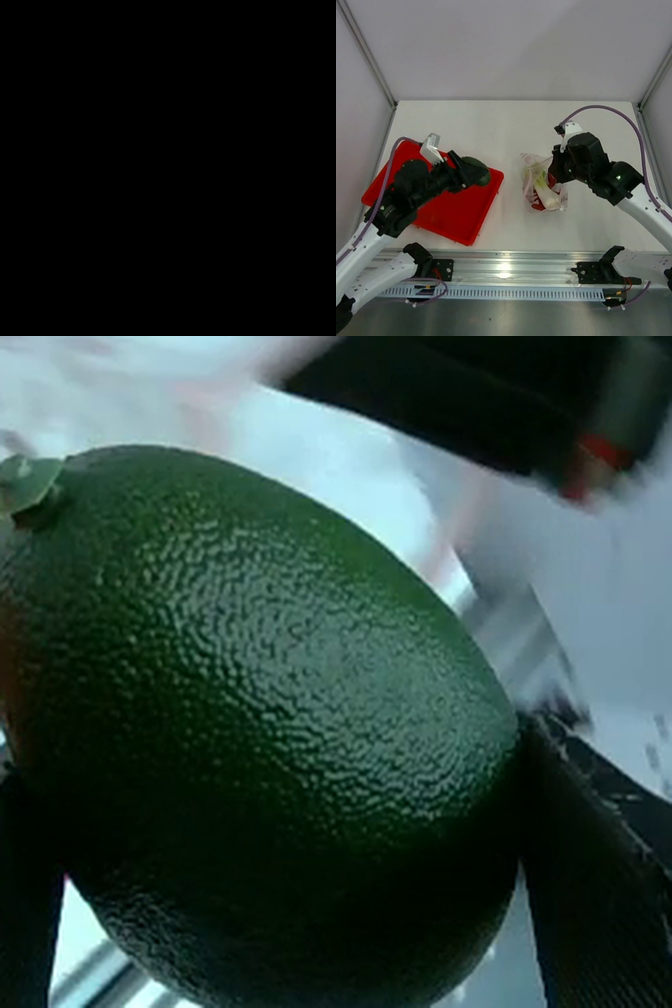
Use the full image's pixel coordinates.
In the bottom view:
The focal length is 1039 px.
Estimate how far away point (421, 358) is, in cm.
28.8
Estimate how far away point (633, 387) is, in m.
0.284
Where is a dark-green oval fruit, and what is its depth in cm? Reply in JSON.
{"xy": [245, 733], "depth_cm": 10.5}
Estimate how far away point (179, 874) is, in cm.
10.7
